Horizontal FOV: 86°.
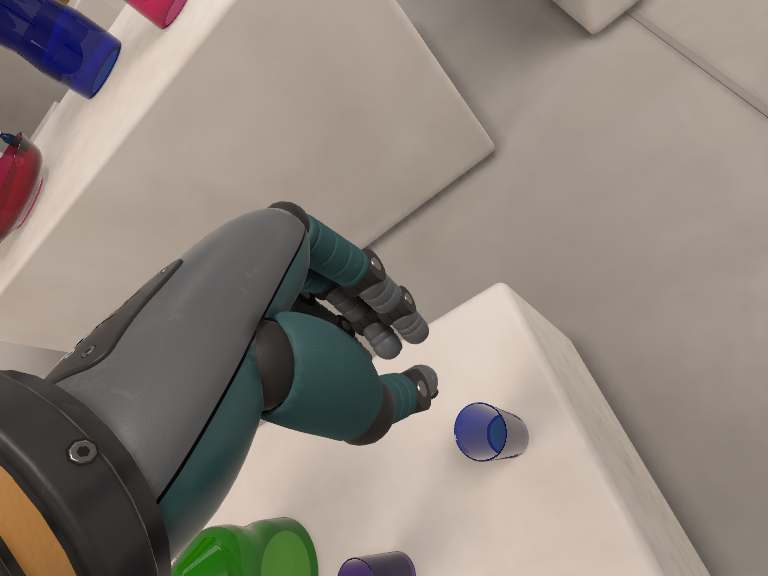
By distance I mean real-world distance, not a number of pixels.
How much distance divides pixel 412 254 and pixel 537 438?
846 mm

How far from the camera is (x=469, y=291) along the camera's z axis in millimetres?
1163

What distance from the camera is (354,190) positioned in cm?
122.7

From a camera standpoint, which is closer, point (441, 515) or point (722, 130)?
point (441, 515)

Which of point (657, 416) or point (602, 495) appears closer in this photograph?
point (602, 495)

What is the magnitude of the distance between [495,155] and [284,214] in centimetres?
124.6

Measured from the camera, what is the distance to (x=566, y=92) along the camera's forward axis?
1181mm

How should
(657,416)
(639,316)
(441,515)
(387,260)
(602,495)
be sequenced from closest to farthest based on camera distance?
(602,495)
(441,515)
(657,416)
(639,316)
(387,260)

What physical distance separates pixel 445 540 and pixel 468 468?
0.333ft

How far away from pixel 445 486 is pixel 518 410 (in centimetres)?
15.5

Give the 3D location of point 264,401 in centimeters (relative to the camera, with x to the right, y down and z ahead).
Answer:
(-2.8, 2.6, 9.6)

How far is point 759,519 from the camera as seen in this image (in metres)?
0.696

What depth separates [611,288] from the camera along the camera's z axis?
94.6 centimetres

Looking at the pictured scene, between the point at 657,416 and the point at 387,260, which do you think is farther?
the point at 387,260

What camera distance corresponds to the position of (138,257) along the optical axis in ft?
3.967

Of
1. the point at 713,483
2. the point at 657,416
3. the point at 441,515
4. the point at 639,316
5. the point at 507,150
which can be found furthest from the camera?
the point at 507,150

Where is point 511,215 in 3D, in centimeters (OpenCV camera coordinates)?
(35.7, -20.3, 116.0)

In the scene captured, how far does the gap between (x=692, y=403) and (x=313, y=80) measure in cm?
102.8

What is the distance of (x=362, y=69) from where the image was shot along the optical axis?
943 millimetres

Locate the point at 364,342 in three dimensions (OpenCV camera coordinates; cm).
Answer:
(-6.3, 17.5, 133.2)

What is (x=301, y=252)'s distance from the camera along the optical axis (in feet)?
0.404

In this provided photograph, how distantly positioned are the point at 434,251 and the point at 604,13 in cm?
78.8

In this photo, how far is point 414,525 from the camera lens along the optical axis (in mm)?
610
